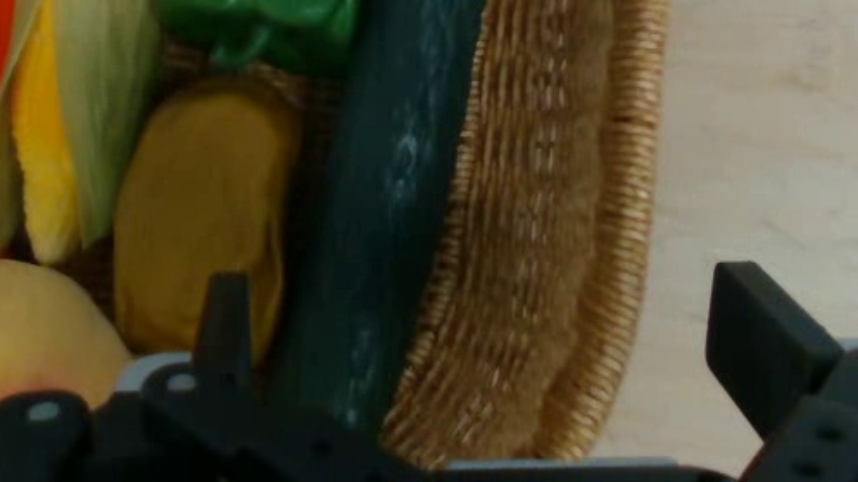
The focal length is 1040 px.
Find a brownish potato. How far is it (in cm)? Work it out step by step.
Pixel: (206, 206)
Endpoints: (117, 205), (283, 225)
Size in pixels = sqrt((283 - 117)^2 + (225 - 205)^2) = 167 px
Actual size ≈ 5.2 cm
Depth = focal length * actual size / size in pixels = 1040 * 5.2 / 167 = 32.4 cm
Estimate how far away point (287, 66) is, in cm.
35.2
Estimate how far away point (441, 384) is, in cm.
34.2
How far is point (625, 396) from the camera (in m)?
0.337
